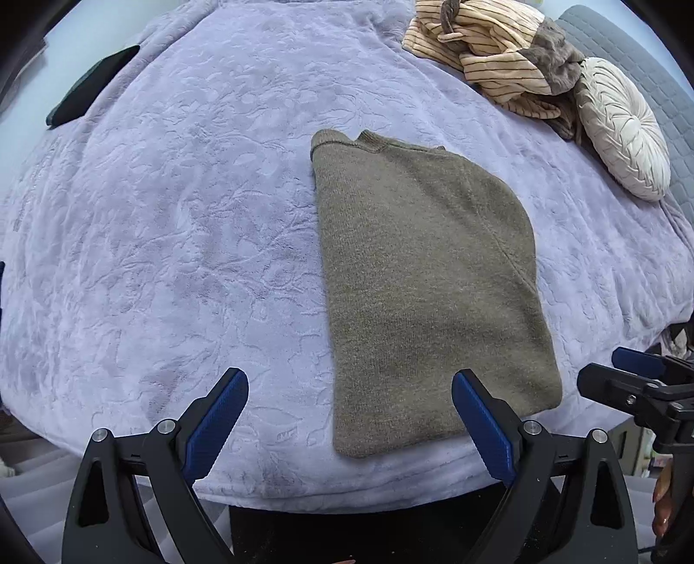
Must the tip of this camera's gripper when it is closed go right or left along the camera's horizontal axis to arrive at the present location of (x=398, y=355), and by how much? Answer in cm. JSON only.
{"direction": "right", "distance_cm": 3.0}

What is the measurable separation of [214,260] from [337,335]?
124 mm

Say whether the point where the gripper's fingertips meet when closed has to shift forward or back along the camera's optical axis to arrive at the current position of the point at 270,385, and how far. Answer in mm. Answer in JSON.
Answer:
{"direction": "forward", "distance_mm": 45}

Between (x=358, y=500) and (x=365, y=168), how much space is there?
0.896ft

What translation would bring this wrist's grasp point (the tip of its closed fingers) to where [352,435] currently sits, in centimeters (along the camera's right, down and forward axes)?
(0.2, 4.7, 1.1)

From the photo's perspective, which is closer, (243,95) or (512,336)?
(512,336)

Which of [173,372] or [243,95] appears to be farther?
[243,95]

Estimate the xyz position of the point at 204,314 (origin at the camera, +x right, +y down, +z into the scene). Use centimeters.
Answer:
(-11.4, 1.5, 18.7)

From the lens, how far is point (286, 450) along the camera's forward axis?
0.532 feet

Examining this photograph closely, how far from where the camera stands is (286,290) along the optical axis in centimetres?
20.0

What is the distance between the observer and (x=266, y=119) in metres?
0.255

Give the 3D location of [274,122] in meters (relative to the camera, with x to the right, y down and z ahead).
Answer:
(-0.088, -0.200, 0.254)

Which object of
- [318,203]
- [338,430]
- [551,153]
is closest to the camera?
[338,430]

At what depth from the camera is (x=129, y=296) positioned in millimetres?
181

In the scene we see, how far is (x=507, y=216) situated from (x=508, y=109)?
298 millimetres

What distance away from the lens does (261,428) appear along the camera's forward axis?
16.5 cm

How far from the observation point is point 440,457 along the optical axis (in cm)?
17.5

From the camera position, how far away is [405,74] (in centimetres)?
31.4

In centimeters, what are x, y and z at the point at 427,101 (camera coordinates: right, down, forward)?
(11.1, -28.2, 30.1)

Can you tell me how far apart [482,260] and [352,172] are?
5.04 inches

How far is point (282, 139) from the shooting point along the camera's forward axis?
247 mm

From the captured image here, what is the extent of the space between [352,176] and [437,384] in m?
0.167

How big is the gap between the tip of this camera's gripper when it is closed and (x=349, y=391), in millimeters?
28

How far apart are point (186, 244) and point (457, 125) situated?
1.188 feet

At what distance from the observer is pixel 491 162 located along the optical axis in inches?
11.06

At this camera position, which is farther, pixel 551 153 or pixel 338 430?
pixel 551 153

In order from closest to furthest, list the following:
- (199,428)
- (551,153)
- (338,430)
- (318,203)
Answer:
(199,428) < (338,430) < (318,203) < (551,153)
